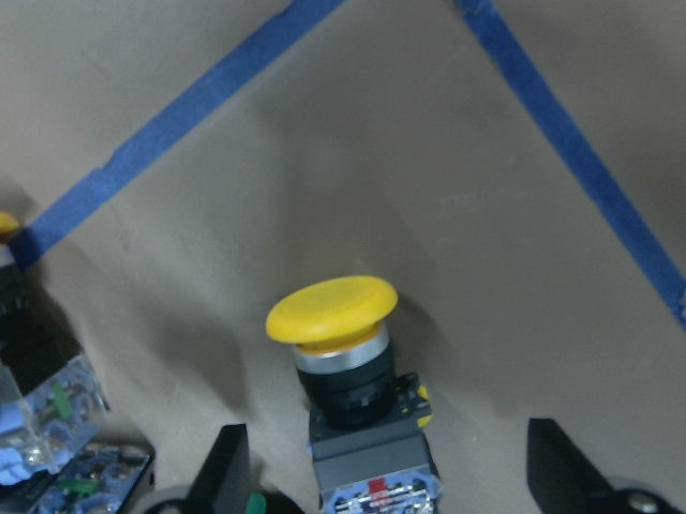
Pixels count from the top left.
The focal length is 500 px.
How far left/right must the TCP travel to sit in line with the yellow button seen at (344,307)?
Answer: 13 millimeters left
